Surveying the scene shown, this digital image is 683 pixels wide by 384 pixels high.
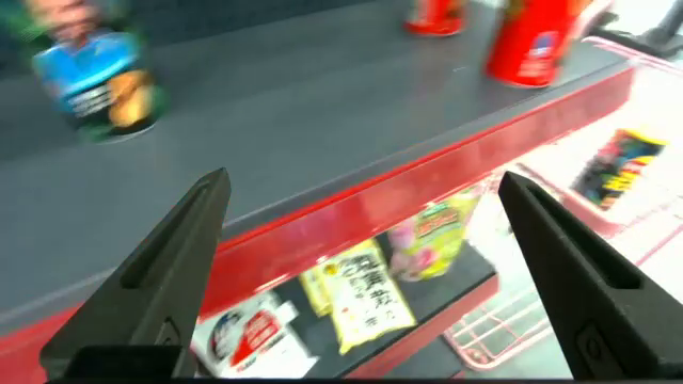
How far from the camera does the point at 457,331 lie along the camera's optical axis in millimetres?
1039

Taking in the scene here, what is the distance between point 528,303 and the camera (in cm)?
116.0

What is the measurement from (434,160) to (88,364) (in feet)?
0.788

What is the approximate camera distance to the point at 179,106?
30.8 cm

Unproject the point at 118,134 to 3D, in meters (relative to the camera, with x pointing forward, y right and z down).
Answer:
(0.273, -0.174, -0.051)

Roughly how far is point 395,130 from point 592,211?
1.296ft

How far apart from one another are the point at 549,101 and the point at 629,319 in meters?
0.293

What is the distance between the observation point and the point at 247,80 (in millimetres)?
339

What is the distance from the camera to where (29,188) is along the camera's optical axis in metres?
0.239

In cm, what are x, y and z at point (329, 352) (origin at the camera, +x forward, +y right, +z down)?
(56.3, -1.8, 24.7)

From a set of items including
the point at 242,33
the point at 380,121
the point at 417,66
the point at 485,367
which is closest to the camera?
the point at 380,121

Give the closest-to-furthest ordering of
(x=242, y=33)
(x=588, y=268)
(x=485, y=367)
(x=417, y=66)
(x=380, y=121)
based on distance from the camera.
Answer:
(x=588, y=268), (x=380, y=121), (x=417, y=66), (x=242, y=33), (x=485, y=367)

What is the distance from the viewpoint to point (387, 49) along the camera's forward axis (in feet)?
1.253

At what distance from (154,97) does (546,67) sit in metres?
0.337

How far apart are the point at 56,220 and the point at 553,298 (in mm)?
265

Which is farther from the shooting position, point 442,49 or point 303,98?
point 442,49

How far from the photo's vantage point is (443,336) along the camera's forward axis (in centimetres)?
98.3

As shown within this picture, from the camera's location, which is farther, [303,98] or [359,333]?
[359,333]

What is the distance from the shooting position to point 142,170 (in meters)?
0.248

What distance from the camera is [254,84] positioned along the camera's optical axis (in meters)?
0.333

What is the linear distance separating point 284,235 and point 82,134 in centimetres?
20.0

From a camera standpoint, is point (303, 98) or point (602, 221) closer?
point (303, 98)

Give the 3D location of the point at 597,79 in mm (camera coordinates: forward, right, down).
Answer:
(341, 252, -118)
